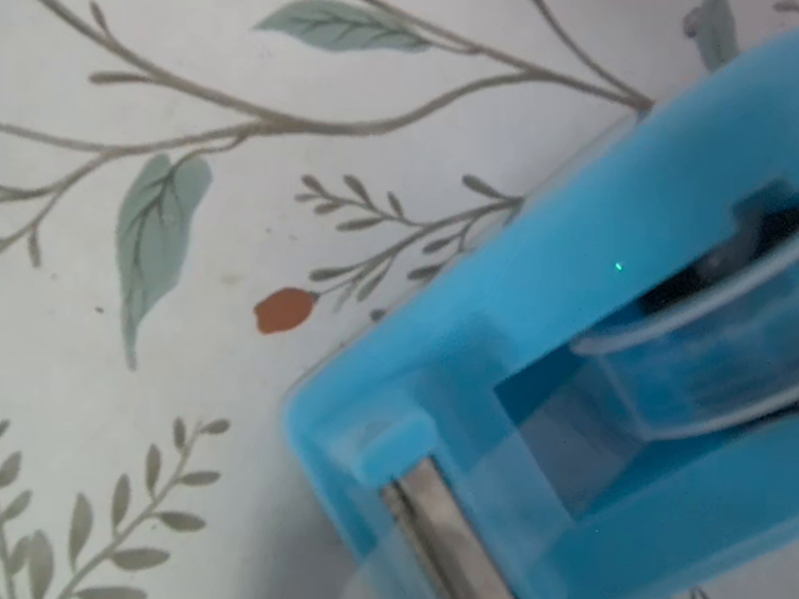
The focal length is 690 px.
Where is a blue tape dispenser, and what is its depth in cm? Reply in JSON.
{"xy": [744, 329], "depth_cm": 7.6}
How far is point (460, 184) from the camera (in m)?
0.122
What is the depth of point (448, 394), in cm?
9.3
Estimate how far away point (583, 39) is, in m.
0.127
